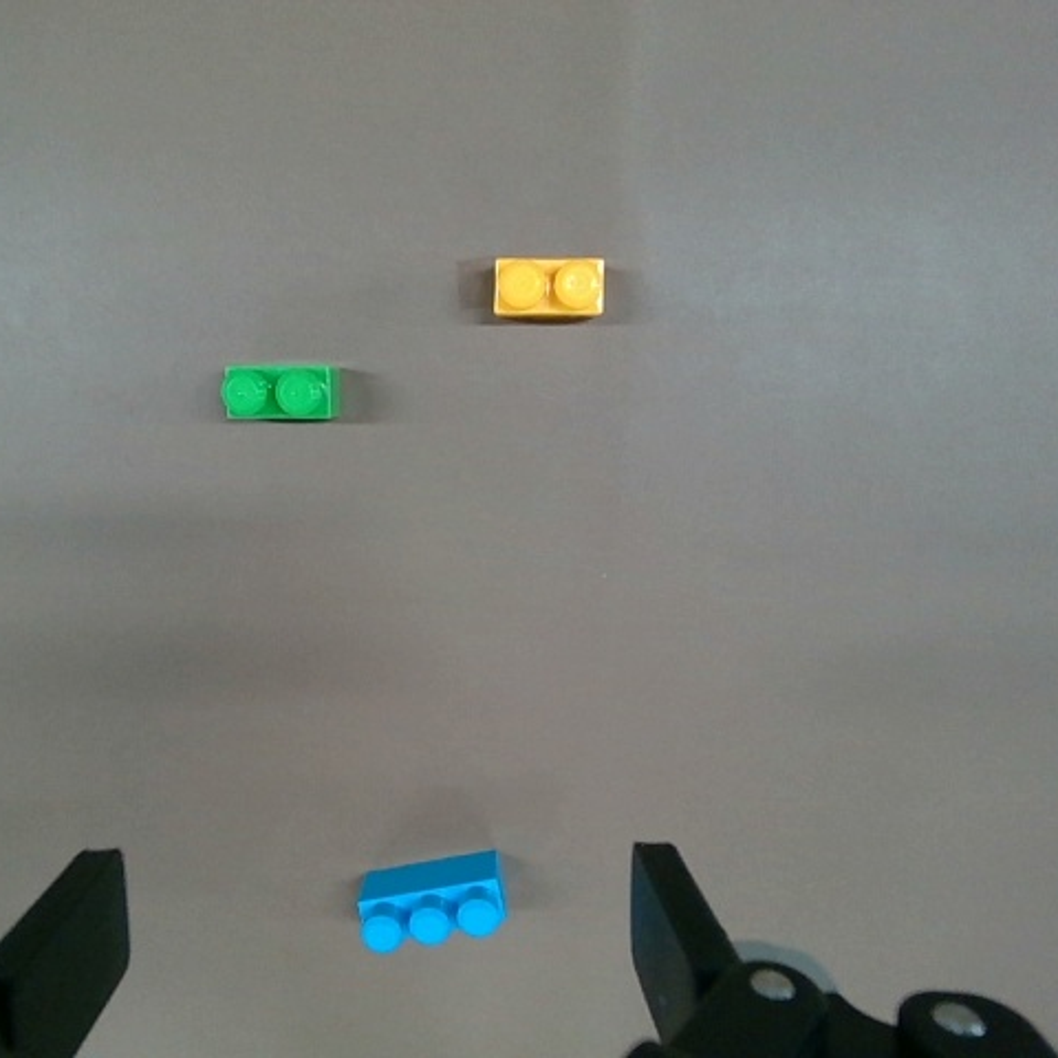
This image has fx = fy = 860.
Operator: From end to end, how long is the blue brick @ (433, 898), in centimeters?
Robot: Around 9.6 centimeters, longest side.
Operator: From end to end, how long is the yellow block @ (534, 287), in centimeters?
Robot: Around 6.0 centimeters, longest side.
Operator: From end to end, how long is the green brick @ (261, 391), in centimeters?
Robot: Around 6.7 centimeters, longest side.
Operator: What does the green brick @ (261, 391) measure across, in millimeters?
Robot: 32 millimeters wide.
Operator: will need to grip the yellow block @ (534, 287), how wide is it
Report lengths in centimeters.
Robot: It's about 3.4 centimeters across.
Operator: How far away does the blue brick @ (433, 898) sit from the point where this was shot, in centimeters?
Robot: 55.3 centimeters or so.
